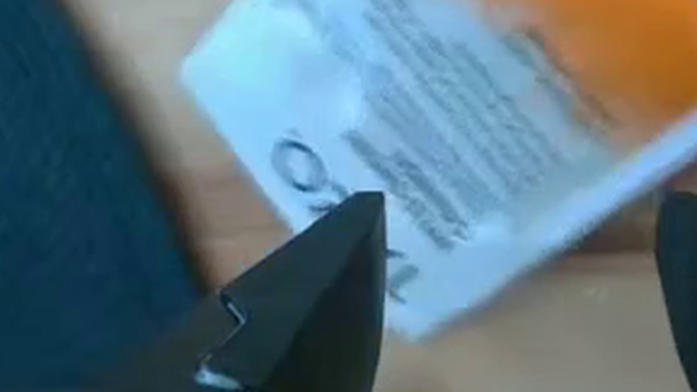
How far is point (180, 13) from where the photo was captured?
0.479ft

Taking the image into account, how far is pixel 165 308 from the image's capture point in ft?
0.575

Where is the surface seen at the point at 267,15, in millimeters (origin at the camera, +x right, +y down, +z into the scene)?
(-14, -31, 138)

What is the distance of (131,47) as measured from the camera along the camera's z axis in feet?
0.505

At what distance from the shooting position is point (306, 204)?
14.8 centimetres

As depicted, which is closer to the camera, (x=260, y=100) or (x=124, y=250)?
(x=260, y=100)

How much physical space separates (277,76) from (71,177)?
0.188 feet

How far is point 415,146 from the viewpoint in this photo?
13.3 centimetres

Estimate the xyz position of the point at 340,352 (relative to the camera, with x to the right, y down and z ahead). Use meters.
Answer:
(0.000, 0.015, 0.082)

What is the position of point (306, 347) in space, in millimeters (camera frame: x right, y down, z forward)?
(-3, 13, 70)

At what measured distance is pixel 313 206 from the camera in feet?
0.483

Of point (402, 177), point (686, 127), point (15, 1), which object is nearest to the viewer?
point (686, 127)

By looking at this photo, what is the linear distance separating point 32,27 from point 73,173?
1.20 inches

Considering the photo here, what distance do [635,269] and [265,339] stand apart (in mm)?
78

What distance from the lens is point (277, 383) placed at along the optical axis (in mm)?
64

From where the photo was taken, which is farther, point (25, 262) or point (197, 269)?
point (25, 262)

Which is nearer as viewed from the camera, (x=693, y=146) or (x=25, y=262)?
(x=693, y=146)

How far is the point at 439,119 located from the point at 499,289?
3.2cm

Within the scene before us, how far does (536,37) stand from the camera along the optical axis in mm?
117

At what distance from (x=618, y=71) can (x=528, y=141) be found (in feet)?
0.061

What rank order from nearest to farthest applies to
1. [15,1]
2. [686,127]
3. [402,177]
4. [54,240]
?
[686,127], [402,177], [15,1], [54,240]

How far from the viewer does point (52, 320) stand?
193 mm
